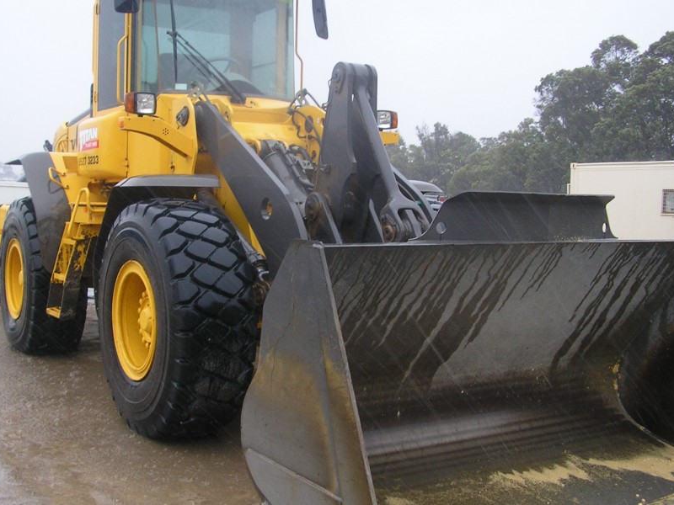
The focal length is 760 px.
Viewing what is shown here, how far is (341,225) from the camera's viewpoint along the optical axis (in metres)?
3.96

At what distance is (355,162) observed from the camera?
12.6ft

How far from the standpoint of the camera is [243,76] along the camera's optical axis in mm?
5074

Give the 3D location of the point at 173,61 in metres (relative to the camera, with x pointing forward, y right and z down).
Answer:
(4.85, -1.05, -1.23)

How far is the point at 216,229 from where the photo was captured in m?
3.84

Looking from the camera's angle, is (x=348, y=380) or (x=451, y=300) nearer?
(x=348, y=380)

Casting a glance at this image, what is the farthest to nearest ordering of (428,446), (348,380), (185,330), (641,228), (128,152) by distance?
(641,228)
(128,152)
(185,330)
(428,446)
(348,380)

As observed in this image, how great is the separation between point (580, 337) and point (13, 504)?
266 centimetres

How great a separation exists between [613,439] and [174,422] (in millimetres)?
2090

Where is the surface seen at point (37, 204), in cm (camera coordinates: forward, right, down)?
(592, -235, -37)

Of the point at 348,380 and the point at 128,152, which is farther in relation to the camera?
the point at 128,152

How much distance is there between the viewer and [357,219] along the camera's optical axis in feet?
12.9

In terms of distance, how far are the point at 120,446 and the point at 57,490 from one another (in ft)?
1.93

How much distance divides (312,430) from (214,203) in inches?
89.2

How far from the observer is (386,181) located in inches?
150

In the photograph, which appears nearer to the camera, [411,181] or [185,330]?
[185,330]

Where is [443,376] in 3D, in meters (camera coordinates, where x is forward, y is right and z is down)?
(3.17, 0.45, 0.52)

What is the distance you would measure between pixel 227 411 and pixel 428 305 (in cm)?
133

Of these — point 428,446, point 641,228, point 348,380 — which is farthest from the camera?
point 641,228

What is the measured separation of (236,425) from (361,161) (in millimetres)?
1644

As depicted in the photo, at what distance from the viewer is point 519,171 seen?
76.9ft

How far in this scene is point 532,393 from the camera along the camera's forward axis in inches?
133

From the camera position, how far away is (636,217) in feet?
51.5
